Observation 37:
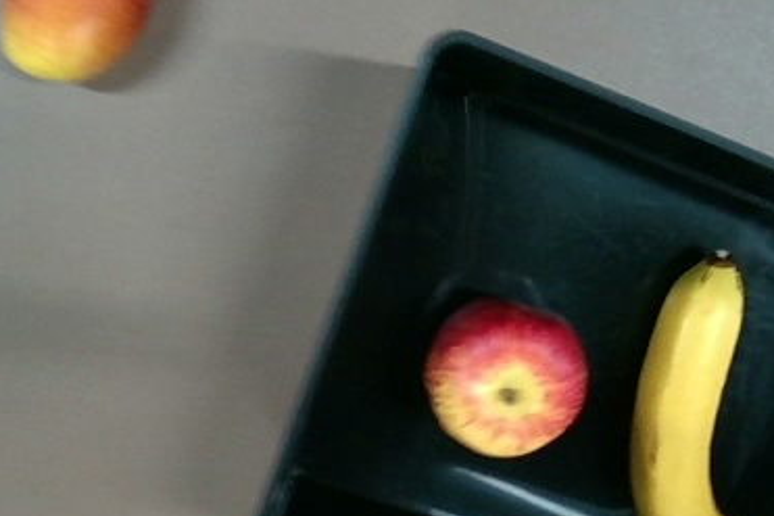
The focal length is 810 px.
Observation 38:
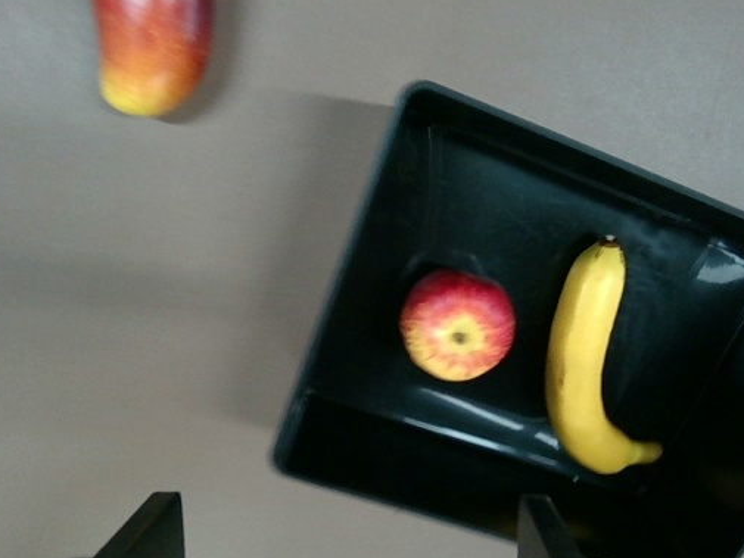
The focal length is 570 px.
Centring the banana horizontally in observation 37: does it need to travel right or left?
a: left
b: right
a
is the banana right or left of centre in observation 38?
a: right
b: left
a
